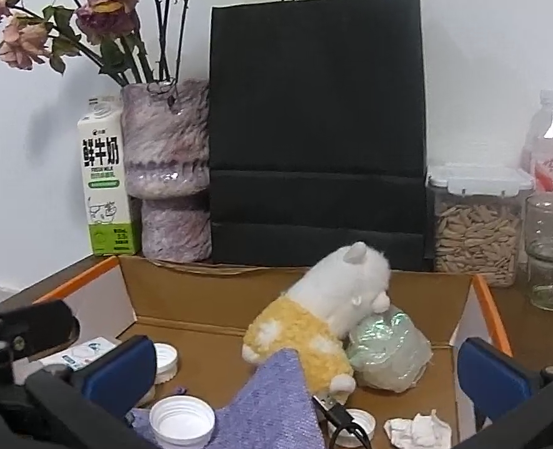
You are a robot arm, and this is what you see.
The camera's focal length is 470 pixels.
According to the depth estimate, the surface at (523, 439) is 60 mm from the camera.
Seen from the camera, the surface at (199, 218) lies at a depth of 611 mm.
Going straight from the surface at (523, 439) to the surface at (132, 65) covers 578 mm.
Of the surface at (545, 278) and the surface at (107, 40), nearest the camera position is the surface at (545, 278).
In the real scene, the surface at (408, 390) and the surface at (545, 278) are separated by 226 mm, point to point.
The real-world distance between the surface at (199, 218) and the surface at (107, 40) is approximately 273 mm.
